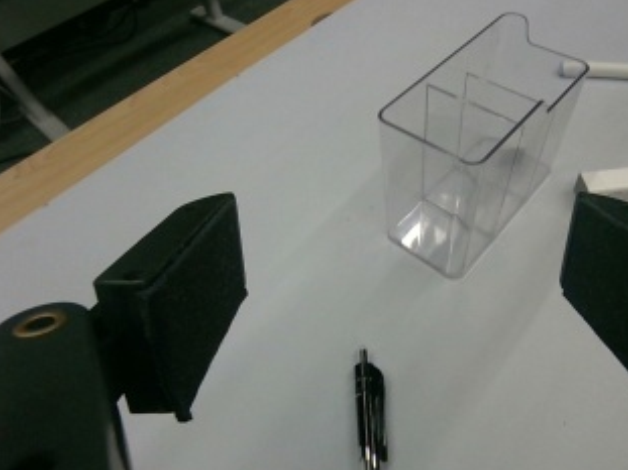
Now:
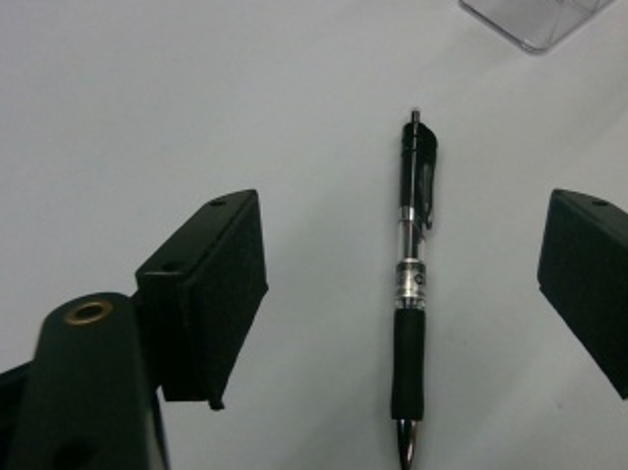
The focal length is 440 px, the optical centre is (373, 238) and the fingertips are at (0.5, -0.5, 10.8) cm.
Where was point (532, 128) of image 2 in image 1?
[459, 349]
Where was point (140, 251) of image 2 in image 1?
out of view
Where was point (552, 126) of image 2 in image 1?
[474, 345]
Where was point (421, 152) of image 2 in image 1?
[370, 391]
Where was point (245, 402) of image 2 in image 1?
out of view
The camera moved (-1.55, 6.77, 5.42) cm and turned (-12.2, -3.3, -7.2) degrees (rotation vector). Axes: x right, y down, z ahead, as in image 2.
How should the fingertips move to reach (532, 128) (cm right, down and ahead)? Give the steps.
Match in image 1: (459, 349)
Lens distortion: small
Corrected for the turn = (459, 349) rotated by (12.2, 3.3, 7.2) degrees = (474, 265)
Disparity in y = 265 - 128 = 137 px
Pixels from centre = 265 - 238 = 27 px
Depth = (focal length * move down - pixels from centre * move ahead) / disparity = (440 * 6.77 - 27 * 5.42) / 137 = (2978.8 - 146.34) / 137 = 2832.46 / 137 = 20.7 cm
Right of the camera = (x - centre x) * depth / focal length = (532 - 373) * 20.7 / 440 = 7.5 cm
Down from the camera = (y - centre y) * depth / focal length = (128 - 238) * 20.7 / 440 = -5.2 cm
From the fingertips = (right, down, depth) - fingertips = (7.5, -5.2, 20.7) - (0.5, -0.5, 10.8) = (7.0, -4.7, 9.9) cm
If I closed now, would that point be between the fingertips? no
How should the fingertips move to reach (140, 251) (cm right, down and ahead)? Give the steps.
Match in image 1: out of view, so can't triangulate
Depth ~ 18.9 cm
Right of the camera = (x - centre x) * depth / focal length = (140 - 373) * 18.9 / 440 = -10.0 cm
Down from the camera = (y - centre y) * depth / focal length = (251 - 238) * 18.9 / 440 = 0.6 cm
From the fingertips = (right, down, depth) - fingertips = (-10.0, 0.6, 18.9) - (0.5, -0.5, 10.8) = (-10.5, 1.1, 8.1) cm
If I closed now, would that point be between the fingertips? no
